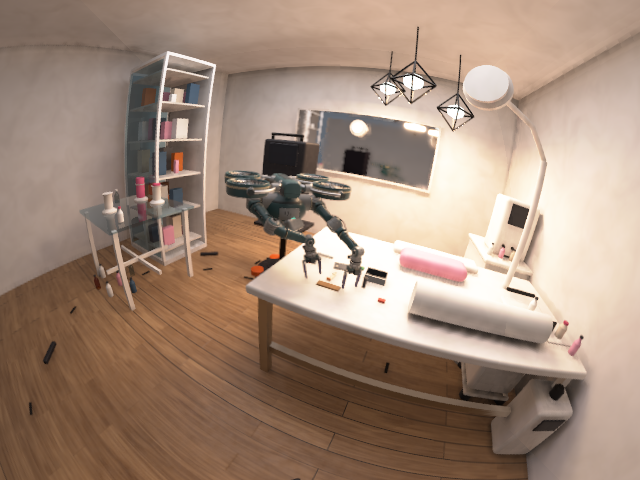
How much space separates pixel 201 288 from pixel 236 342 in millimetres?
907

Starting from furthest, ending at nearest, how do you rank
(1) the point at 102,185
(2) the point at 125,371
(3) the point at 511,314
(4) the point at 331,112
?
(4) the point at 331,112, (1) the point at 102,185, (2) the point at 125,371, (3) the point at 511,314

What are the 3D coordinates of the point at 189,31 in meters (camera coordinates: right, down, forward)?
(-1.610, -2.573, 1.946)

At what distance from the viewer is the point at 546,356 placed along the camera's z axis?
86.6 cm

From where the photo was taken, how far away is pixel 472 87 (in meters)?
1.14

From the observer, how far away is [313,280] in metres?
1.47

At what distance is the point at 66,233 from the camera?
209.6 centimetres

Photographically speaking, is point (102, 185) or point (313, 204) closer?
point (313, 204)

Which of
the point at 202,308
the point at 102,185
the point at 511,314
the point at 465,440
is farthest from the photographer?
the point at 102,185

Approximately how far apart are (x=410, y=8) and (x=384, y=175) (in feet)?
8.27

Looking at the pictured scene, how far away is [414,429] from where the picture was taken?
1.23 meters

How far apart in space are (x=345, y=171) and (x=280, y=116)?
159.2 centimetres

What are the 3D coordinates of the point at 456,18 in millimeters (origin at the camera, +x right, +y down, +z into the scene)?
(1182, -1918, 1267)

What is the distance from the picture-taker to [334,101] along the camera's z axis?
359.2 cm

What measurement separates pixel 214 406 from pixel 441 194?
3818 mm

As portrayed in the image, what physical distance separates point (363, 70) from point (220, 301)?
386.5cm

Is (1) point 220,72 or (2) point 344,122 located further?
(1) point 220,72

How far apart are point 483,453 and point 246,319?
2.27 metres

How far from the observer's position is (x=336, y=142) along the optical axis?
376.6 centimetres

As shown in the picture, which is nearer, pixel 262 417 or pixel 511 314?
pixel 511 314

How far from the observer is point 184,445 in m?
0.92

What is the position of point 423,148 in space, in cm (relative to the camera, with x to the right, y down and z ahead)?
(155.3, -137.3, 329.1)

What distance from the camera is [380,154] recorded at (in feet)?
11.71
